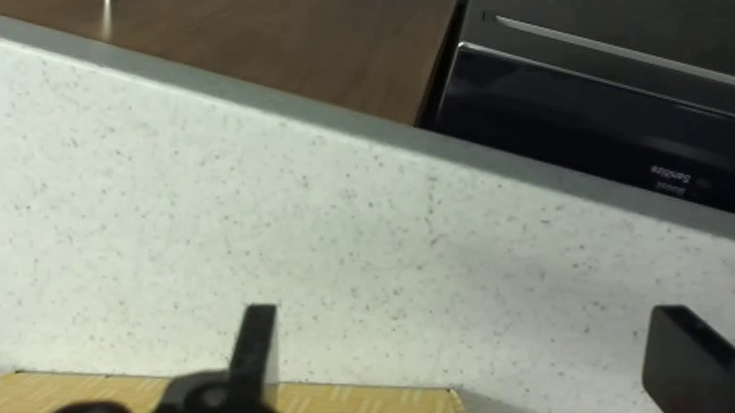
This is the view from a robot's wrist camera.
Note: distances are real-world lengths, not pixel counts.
**Question:** Between the point at (147,348) and the point at (263,404), how far is it? Roughly is fine. Spell it out.
**Answer:** Two hundred seventeen millimetres

**Question:** In this picture, how far from the camera is the point at (147,348)? Roughly is fine. Spell it out.
**Answer:** Three hundred nine millimetres

**Question:** Tell me the distance from the viewpoint to the point at (577,85). Roughly is fine. Spell it out.
**Answer:** Two hundred eighty-six millimetres

**Question:** For my depth test, please say which of the point at (263,404) and the point at (170,28) is the farther object.
**Answer:** The point at (170,28)

**Question:** Would you say the point at (305,255) lies more than 500 millimetres from where the camera is? Write 1 for yes and 0 for no.
**Answer:** 0

**Question:** From this vantage point, how far off is the point at (522,26)? Roughly is fine. Spell it out.
**Answer:** Three hundred seventy-three millimetres

**Question:** How far apart are the point at (170,28) and the point at (252,367) in real space, point to point? Roughly is fine. Spell it out.
**Answer:** Two hundred sixty-six millimetres

